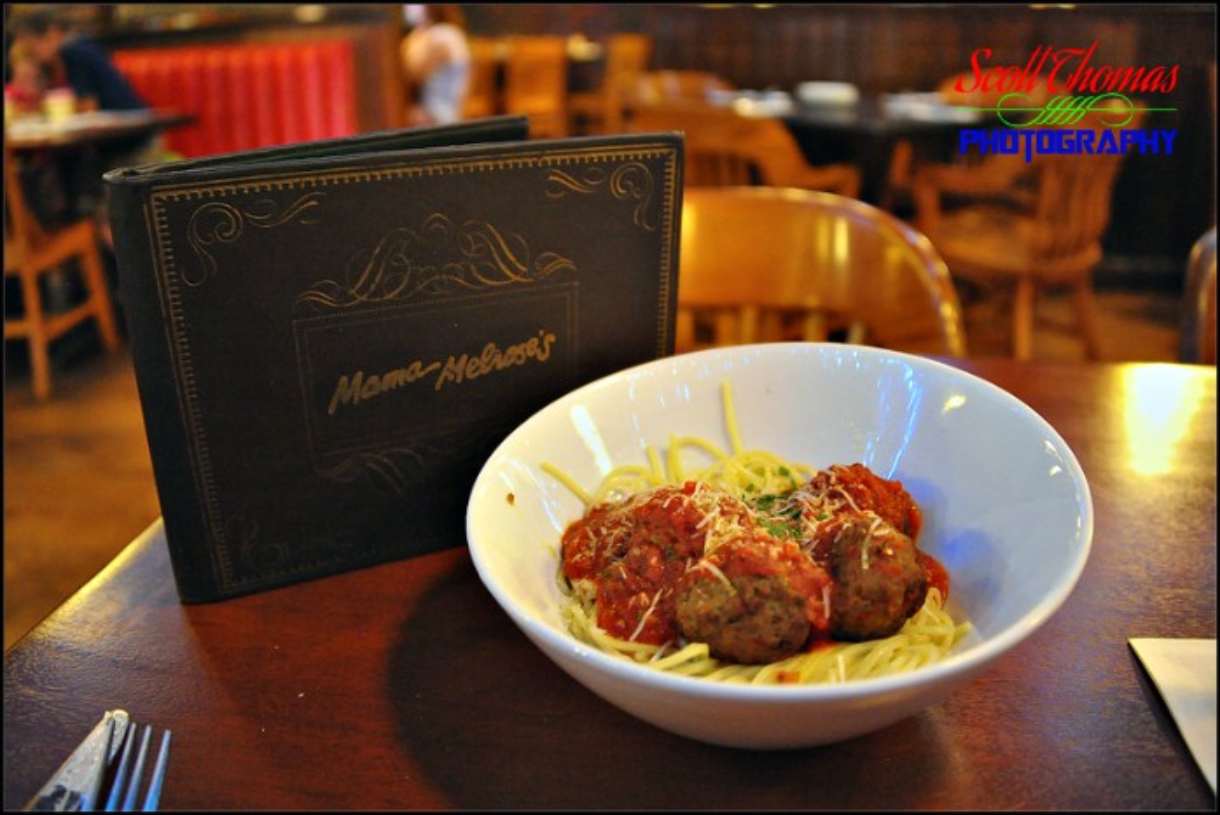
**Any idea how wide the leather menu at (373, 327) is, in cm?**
24.8 cm

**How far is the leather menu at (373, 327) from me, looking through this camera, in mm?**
621 mm or so.

